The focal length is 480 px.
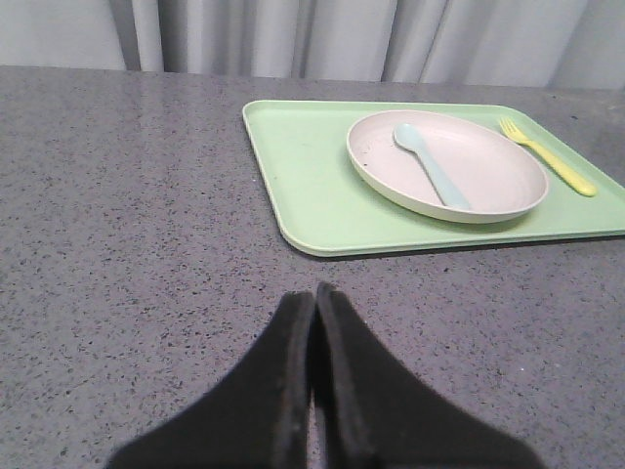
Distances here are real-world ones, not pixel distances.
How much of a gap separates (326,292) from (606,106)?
0.779m

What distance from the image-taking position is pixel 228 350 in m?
0.291

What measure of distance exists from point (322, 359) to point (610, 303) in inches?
13.97

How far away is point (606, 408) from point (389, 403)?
294 mm

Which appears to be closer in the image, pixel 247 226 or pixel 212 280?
pixel 212 280

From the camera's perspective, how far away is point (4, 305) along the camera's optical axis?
29.4 cm

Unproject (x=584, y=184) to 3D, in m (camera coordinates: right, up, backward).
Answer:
(0.283, 0.030, -0.503)

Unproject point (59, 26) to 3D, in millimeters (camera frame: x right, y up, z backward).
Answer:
(-289, 211, -549)

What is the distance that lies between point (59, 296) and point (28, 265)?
38 mm

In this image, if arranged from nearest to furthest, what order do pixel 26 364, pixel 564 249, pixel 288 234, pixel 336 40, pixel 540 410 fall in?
pixel 26 364 → pixel 540 410 → pixel 288 234 → pixel 564 249 → pixel 336 40

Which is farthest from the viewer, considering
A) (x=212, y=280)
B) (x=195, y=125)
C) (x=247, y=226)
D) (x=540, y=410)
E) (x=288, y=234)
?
(x=195, y=125)

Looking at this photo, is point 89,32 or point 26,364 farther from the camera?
point 89,32

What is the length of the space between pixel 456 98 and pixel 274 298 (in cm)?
47.0

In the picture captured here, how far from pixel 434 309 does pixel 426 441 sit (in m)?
0.292

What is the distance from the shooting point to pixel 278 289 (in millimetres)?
336

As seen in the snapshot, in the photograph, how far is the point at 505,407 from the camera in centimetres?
28.5

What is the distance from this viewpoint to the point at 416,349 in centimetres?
31.0

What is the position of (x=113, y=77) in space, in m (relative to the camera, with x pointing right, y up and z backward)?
(-0.238, 0.161, -0.575)

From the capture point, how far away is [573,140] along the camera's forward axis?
2.007ft

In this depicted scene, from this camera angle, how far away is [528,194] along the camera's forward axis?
0.453 m

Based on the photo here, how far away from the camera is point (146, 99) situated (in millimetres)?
542

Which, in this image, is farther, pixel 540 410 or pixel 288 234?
pixel 288 234

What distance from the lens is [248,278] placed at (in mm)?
340
